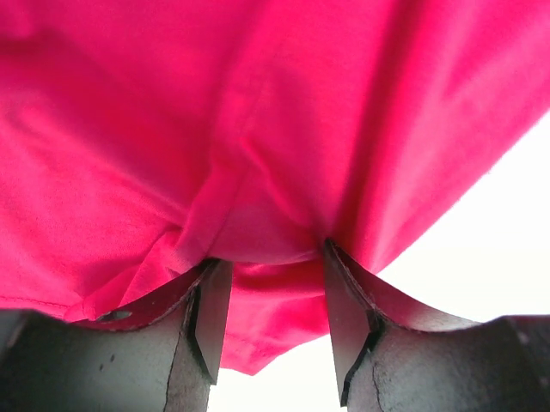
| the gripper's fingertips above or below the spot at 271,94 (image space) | below |
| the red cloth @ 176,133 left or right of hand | left |
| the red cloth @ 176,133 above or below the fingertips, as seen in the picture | above |
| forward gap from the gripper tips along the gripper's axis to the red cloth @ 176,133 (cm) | 1.3 |
